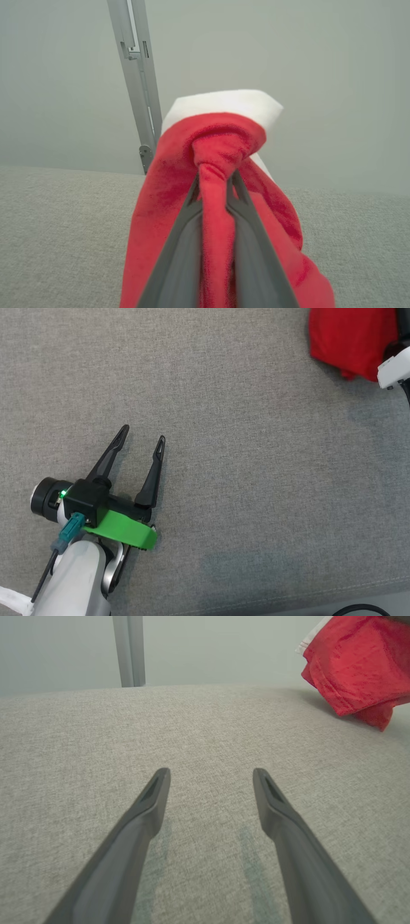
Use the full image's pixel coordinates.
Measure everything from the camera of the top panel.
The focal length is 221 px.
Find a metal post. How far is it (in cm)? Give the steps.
Location: (138, 79)
Edge pixels: (125, 83), (155, 77)
Size in the image = sqrt((155 - 125)^2 + (83 - 77)^2) = 31 px
Real size: about 7.8 cm
Distance from the camera = focal length * real size / size in the image = 221 * 7.8 / 31 = 55.6 cm
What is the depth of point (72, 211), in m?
0.25
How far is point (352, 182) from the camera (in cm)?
64.2
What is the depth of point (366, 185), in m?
0.64
